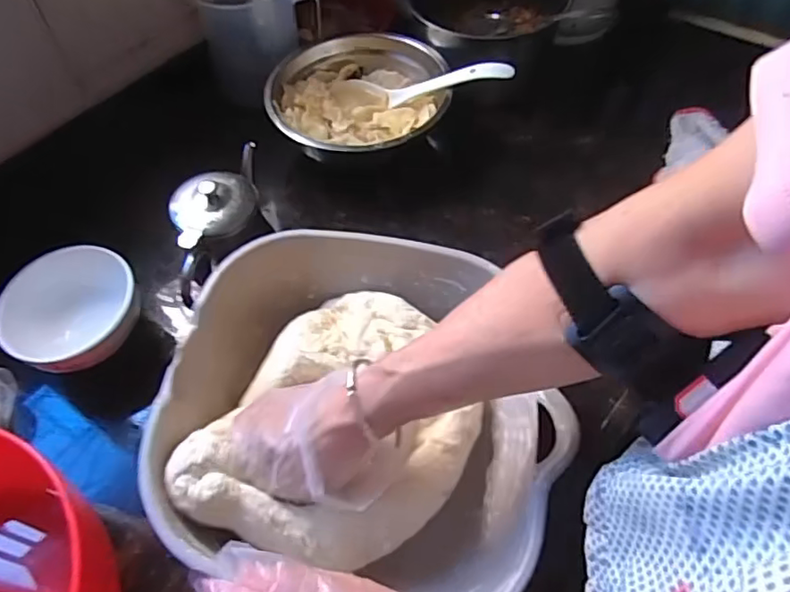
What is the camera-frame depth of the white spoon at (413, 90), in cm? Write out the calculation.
Edges: (336, 99), (514, 75)
Real span across the view ≈ 19.1 cm
Span in pixels = √((514 - 336)² + (99 - 75)²) = 180 px
Focal length ≈ 590 px
Distance = focal length · real span / span in pixels = 590 · 19.1 / 180 = 62.6 cm
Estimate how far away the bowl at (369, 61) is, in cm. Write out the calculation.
Edges: (262, 94), (448, 70)
Real span across the view ≈ 20.2 cm
Span in pixels = √((448 - 262)² + (94 - 70)²) = 188 px
Distance = focal length · real span / span in pixels = 590 · 20.2 / 188 = 63.4 cm
